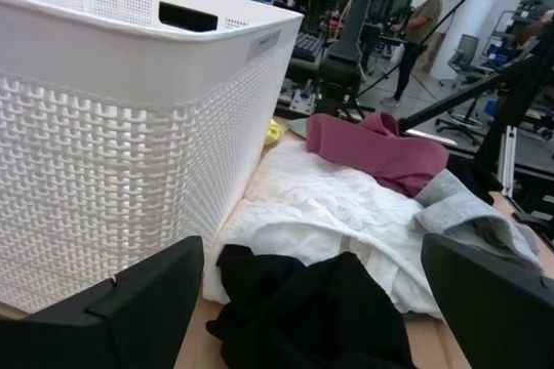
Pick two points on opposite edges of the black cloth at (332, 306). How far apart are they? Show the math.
Real size ≈ 12.9 cm
Edge pixels: (225, 306), (393, 306)
Size in pixels = 393 − 225 = 168 px
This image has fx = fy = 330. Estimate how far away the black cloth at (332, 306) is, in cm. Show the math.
Distance = focal length × real size / size in pixels = 330 × 12.9 / 168 = 25.3 cm
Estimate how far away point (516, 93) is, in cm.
66.2
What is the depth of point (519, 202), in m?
0.764
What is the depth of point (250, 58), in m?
0.185
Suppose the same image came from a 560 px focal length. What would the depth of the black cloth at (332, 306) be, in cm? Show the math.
Distance = focal length × real size / size in pixels = 560 × 12.9 / 168 = 43.0 cm
